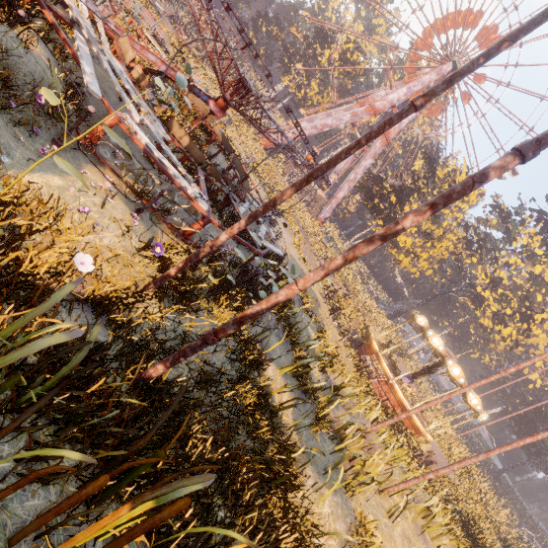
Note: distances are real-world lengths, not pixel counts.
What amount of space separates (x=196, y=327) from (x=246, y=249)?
22.6 ft

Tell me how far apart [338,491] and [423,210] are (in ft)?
27.1

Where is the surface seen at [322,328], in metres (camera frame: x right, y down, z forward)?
(2.50, 2.83, 16.50)

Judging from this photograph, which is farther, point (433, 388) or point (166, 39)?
point (433, 388)

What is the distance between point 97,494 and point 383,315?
50507 mm

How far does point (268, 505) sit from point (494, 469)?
71824mm

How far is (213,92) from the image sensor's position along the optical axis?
3315cm

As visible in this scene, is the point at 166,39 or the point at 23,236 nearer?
the point at 23,236

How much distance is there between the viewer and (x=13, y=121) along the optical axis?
5954 mm

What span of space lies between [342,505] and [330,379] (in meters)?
5.81

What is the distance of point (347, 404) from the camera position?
13.7 metres

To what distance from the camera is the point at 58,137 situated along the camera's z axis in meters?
6.34

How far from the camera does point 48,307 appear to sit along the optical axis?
2.41m

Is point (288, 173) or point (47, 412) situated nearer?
point (47, 412)

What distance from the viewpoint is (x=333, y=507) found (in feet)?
26.0

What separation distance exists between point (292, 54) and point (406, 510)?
57.8 metres

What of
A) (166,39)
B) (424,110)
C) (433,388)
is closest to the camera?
(166,39)

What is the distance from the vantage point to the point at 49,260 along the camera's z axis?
4325 millimetres

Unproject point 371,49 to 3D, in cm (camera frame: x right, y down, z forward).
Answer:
(2421, -5572, 7861)

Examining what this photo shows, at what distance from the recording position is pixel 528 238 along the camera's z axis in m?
46.2

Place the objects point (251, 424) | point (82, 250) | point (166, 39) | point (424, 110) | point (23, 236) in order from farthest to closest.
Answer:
point (424, 110) > point (166, 39) > point (251, 424) > point (82, 250) > point (23, 236)

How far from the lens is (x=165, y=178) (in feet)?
32.0

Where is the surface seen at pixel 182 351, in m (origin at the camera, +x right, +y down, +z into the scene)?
(-1.24, 1.03, 4.22)
